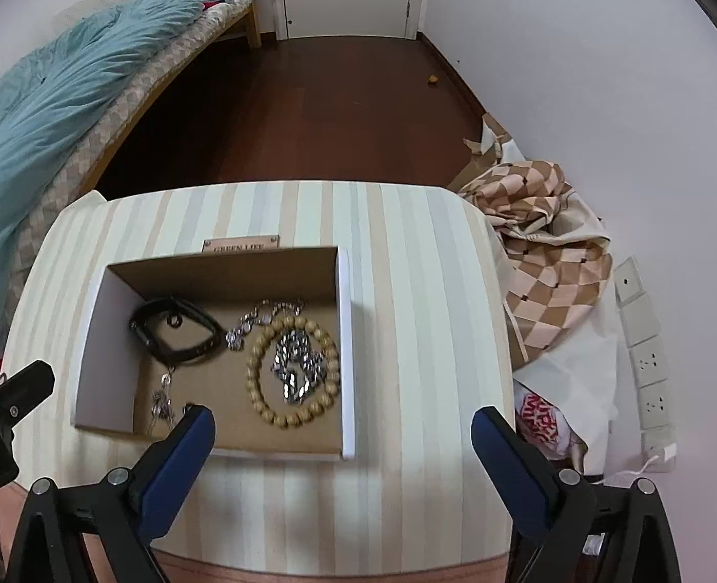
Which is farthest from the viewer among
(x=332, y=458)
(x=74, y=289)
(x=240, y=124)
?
(x=240, y=124)

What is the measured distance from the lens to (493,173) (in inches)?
24.29

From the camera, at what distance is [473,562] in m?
0.16

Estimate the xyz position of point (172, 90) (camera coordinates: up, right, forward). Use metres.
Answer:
(1.161, -1.007, 1.282)

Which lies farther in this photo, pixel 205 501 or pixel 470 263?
pixel 470 263

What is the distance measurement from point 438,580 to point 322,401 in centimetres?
16.6

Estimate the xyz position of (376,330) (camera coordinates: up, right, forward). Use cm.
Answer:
(-3.0, 1.3, 23.9)

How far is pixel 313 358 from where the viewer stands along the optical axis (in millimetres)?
222

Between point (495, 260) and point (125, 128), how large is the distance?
770mm

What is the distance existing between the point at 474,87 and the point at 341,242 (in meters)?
1.33

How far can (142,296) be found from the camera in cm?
21.8

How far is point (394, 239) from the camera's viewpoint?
279 millimetres

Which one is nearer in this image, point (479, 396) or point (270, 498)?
point (270, 498)

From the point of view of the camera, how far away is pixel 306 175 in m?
0.94

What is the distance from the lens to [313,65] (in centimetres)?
135.8

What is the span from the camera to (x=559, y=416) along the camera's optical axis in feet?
1.45

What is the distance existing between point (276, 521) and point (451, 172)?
3.479 ft

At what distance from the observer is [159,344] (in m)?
0.20

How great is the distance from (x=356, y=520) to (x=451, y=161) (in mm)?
1088

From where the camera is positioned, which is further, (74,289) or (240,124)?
(240,124)

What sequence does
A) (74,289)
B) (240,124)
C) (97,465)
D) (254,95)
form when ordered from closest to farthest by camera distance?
(97,465) < (74,289) < (240,124) < (254,95)

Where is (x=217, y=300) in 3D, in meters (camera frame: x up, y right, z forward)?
(-0.006, -0.112, 0.234)

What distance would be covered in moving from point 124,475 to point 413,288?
23.4 cm
